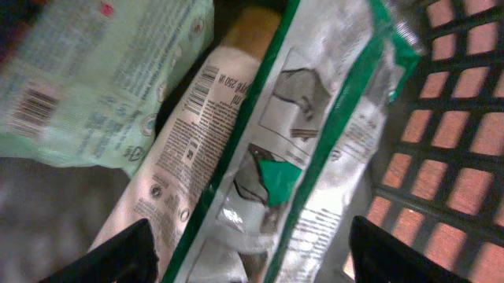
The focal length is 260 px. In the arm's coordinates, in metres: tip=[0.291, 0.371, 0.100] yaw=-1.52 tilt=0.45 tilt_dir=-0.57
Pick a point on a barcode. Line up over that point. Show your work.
Barcode: at (198, 93)
Going straight down, the gripper lands at: (236, 210)
Gap right in the image ≈ -0.014 m
Gap up in the image ≈ 0.055 m
Image right, in the arm's axes = (cos(yaw), sin(yaw)) = (cos(-1.52), sin(-1.52)) = (0.051, -0.999)
Image up, in the arm's axes = (-sin(yaw), cos(yaw)) = (0.999, 0.051)
Move = gap right · image right + gap up · image up = -0.014 · (0.051, -0.999) + 0.055 · (0.999, 0.051) = (0.054, 0.017) m
Goal = tip + move = (0.291, 0.371) + (0.054, 0.017) = (0.345, 0.388) m
Distance to move = √(0.054² + 0.017²) = 0.057 m
Lined up already (within 0.02 m)? 0.057 ≥ 0.02, so no
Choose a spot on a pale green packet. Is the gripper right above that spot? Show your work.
Pale green packet: at (107, 53)
Going straight down, the gripper lands at: (236, 210)
Gap right in the image ≈ -0.056 m
Gap up in the image ≈ 0.072 m
Image right, in the arm's axes = (cos(yaw), sin(yaw)) = (cos(-1.52), sin(-1.52)) = (0.051, -0.999)
Image up, in the arm's axes = (-sin(yaw), cos(yaw)) = (0.999, 0.051)
Move = gap right · image right + gap up · image up = -0.056 · (0.051, -0.999) + 0.072 · (0.999, 0.051) = (0.069, 0.060) m
Goal = tip + move = (0.291, 0.371) + (0.069, 0.060) = (0.360, 0.431) m
Distance to move = √(0.069² + 0.060²) = 0.091 m
Lined up (within 0.02 m)? 0.091 ≥ 0.02, so no
